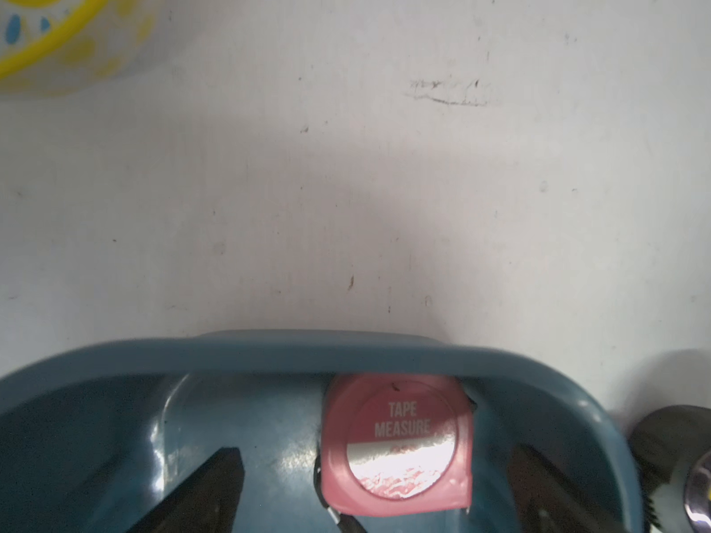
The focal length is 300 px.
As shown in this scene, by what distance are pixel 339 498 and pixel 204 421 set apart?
6.6cm

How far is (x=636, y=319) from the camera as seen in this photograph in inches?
5.94

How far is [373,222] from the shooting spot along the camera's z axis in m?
0.133

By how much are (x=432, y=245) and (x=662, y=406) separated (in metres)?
0.153

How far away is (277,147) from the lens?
12.6cm

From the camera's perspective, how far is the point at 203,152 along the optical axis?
122mm

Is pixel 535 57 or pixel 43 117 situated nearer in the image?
pixel 43 117

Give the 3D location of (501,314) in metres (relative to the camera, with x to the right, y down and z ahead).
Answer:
(0.070, 0.022, 0.142)

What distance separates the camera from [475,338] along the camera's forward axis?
0.141m

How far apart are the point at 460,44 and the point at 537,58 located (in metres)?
0.037

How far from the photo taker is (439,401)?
10.1 centimetres

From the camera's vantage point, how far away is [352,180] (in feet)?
0.429

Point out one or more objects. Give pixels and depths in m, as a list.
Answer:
- patterned bowl [1,41]: 0.093 m
- pink tape measure [398,438]: 0.098 m

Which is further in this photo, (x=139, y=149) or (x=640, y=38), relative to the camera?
(x=640, y=38)

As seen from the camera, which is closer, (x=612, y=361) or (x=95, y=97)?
(x=95, y=97)

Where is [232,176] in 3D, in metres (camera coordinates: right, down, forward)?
(-0.050, -0.034, 0.124)

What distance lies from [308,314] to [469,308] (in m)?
0.075

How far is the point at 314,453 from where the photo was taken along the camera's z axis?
132mm
